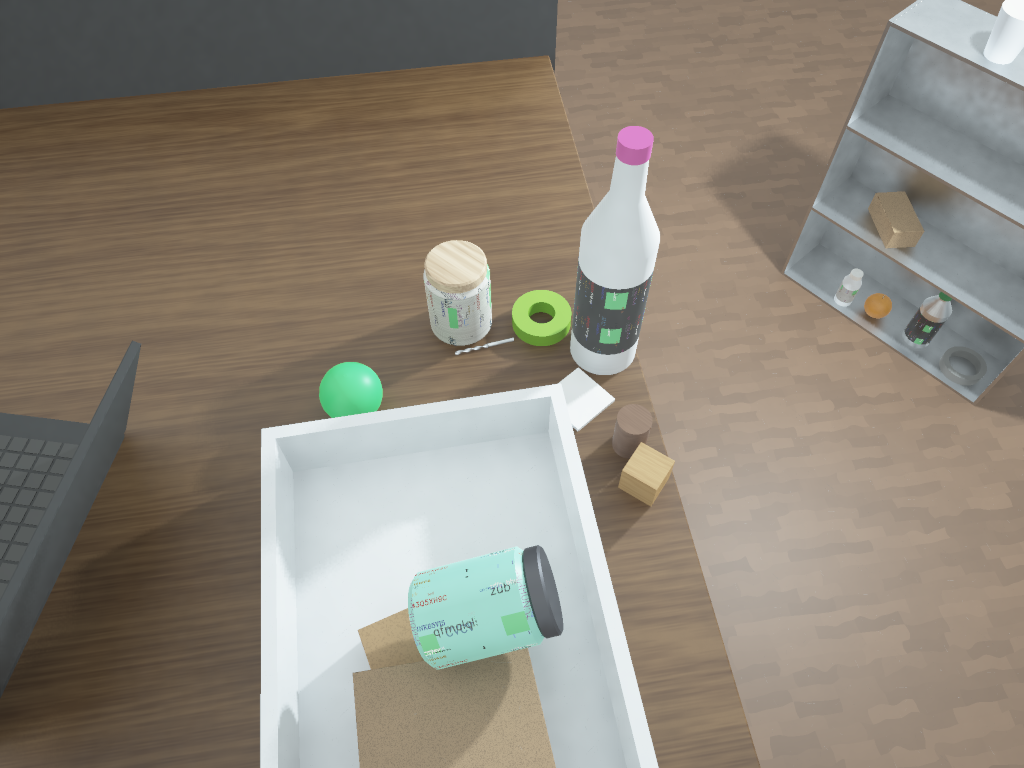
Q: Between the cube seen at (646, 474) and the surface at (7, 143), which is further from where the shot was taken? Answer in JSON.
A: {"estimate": "surface at (7, 143)"}
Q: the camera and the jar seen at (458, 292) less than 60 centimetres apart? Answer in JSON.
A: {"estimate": false}
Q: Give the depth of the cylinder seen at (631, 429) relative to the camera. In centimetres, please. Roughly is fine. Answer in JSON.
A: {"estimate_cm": 78}
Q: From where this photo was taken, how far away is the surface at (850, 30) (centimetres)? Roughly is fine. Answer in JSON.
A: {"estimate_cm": 274}
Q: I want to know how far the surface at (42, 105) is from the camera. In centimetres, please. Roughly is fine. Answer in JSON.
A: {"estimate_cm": 115}
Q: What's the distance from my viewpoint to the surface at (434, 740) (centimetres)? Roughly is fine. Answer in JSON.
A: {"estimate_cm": 61}
